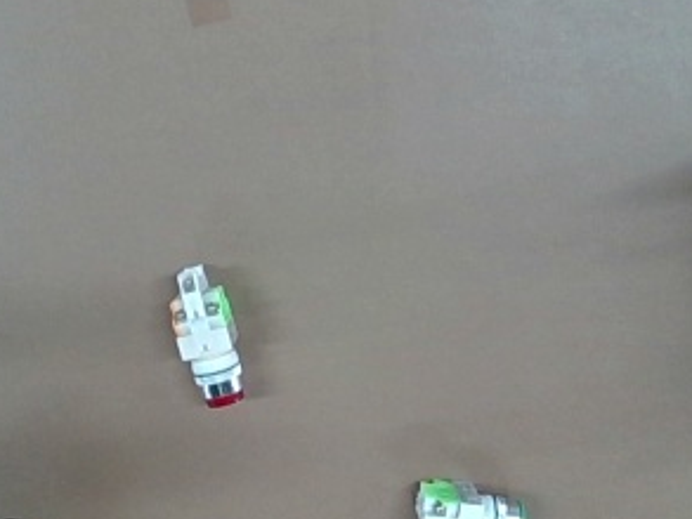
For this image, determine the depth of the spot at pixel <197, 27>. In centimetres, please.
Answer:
About 52.9 centimeters
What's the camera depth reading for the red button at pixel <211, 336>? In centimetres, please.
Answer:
About 51.9 centimeters
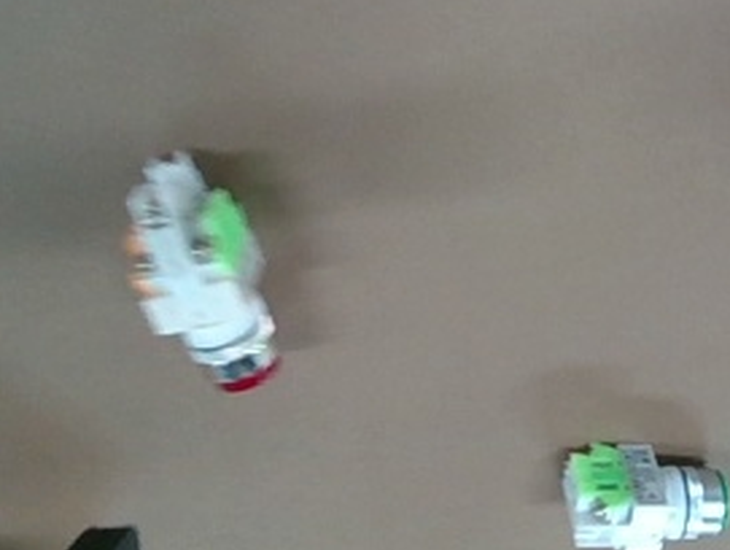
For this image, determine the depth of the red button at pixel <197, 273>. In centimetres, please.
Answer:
About 35.0 centimeters
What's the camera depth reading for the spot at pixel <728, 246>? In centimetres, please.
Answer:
About 37.5 centimeters
